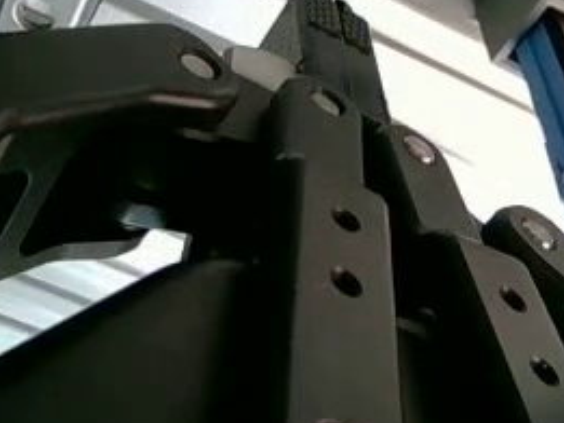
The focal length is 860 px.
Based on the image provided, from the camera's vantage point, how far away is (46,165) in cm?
9.8

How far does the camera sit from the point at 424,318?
0.103m

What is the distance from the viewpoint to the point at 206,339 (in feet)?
0.271

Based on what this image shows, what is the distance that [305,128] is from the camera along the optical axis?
4.55 inches

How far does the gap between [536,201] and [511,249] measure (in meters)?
0.347

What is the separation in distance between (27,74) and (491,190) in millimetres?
379

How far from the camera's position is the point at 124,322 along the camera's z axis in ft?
0.261

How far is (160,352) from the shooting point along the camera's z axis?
0.079 metres

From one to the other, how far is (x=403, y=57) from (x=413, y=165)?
0.284 meters

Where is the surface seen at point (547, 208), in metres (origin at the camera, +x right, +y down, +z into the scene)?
(0.139, -0.003, 0.453)

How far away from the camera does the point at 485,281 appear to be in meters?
0.098

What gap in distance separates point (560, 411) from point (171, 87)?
5.8cm

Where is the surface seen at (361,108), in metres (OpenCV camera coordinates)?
(0.013, -0.017, 0.136)

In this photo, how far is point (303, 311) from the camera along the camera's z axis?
0.079 m

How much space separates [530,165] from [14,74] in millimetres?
376

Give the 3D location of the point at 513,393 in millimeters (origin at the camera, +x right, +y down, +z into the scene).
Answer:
(22, 17, 83)

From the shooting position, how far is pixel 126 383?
0.242 ft
